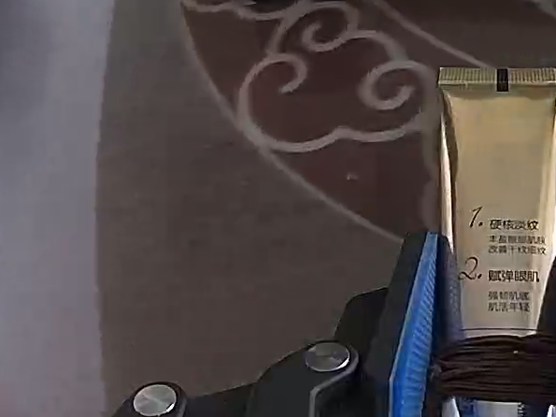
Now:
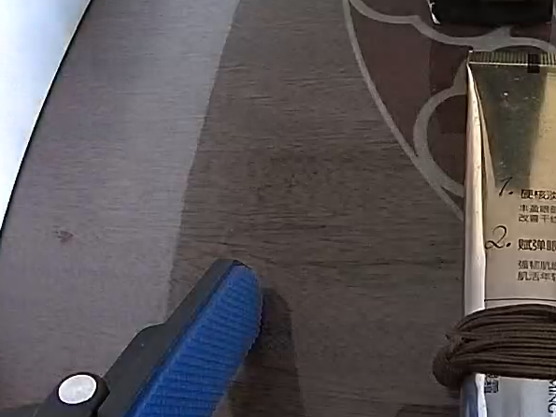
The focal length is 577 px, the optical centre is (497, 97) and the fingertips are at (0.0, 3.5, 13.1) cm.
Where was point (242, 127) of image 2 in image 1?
[130, 136]
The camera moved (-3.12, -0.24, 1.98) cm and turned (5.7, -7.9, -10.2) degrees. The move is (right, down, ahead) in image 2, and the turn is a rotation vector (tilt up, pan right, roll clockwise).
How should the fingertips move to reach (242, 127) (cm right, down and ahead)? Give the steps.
Same point in image 1: (130, 136)
Lens distortion: too large to triangulate
Depth by eye ~ 13.8 cm
Right of the camera ~ -6.6 cm
Down from the camera ~ 0.8 cm
From the fingertips = (right, down, depth) - fingertips = (-6.6, 0.8, 13.8) - (0.0, 3.5, 13.1) = (-6.6, -2.7, 0.7) cm
Between the fingers? no
